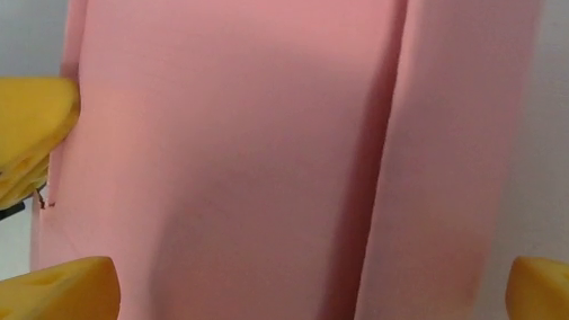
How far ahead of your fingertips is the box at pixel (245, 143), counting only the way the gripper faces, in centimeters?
about 0.9 cm
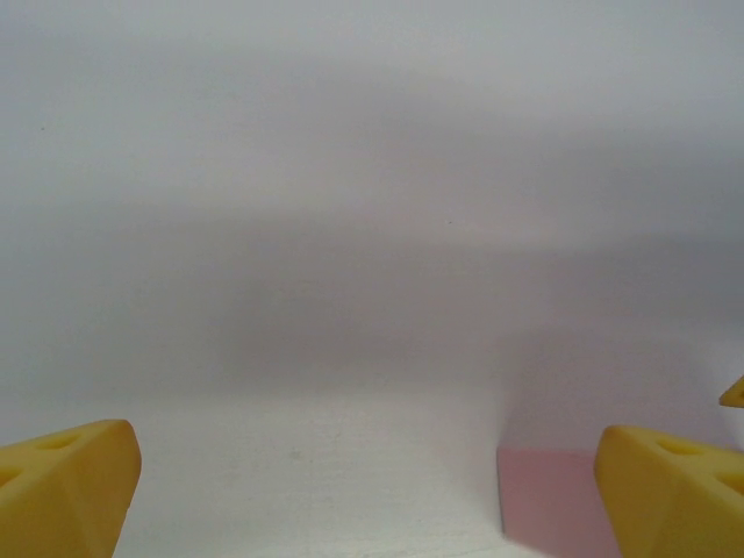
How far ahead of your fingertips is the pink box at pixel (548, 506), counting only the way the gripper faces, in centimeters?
about 8.8 cm
